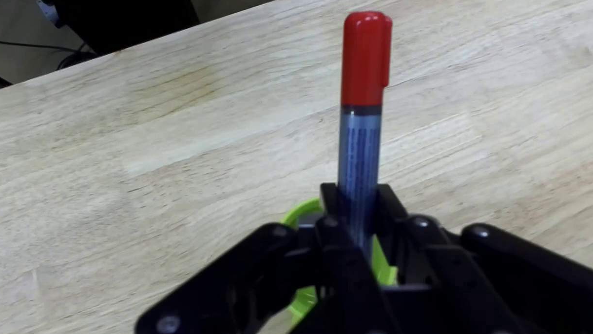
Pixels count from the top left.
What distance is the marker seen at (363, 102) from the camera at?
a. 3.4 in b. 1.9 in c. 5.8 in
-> c
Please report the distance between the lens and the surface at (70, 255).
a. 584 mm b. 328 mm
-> b
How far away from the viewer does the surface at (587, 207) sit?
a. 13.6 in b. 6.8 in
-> a
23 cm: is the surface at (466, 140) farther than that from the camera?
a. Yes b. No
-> a
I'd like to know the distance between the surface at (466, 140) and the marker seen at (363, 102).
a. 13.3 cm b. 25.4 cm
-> b
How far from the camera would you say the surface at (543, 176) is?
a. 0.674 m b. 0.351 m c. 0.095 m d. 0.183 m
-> b
